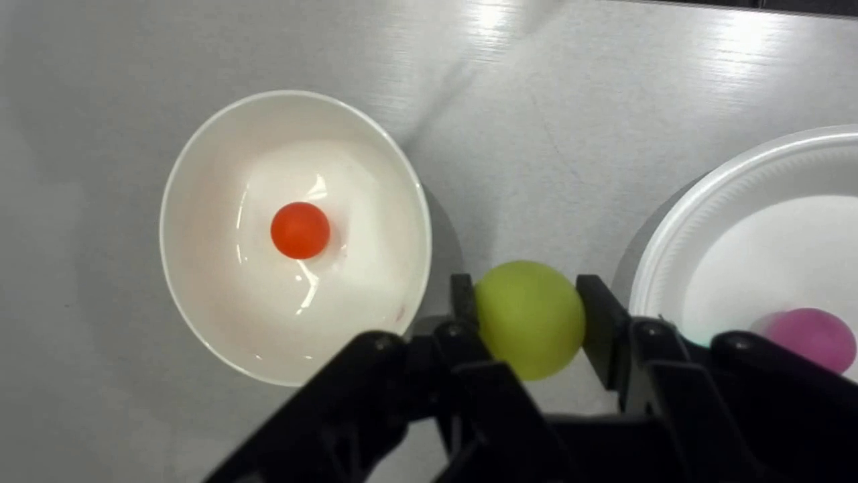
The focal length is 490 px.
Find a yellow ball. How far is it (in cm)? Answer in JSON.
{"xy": [530, 323], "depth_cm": 15.2}
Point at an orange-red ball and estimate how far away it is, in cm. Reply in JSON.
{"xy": [301, 230], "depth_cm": 32.8}
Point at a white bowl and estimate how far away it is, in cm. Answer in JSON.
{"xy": [381, 202], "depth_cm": 34.1}
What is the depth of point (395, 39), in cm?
34.3
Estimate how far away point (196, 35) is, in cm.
37.8
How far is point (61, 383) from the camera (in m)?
0.435
